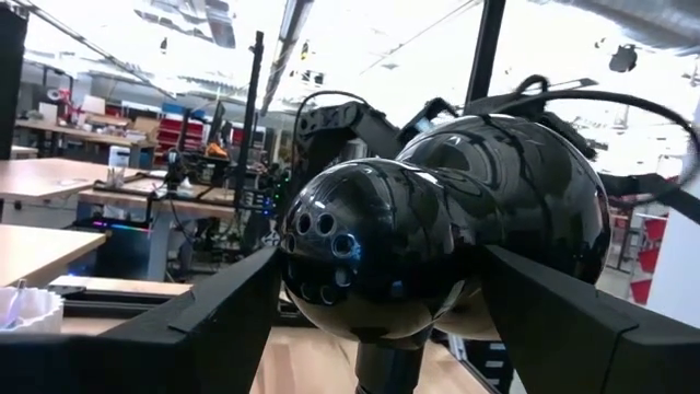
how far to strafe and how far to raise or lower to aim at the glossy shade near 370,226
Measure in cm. left by 0.5, up by 1.7
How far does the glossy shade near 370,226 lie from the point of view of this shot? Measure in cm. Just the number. 9.3
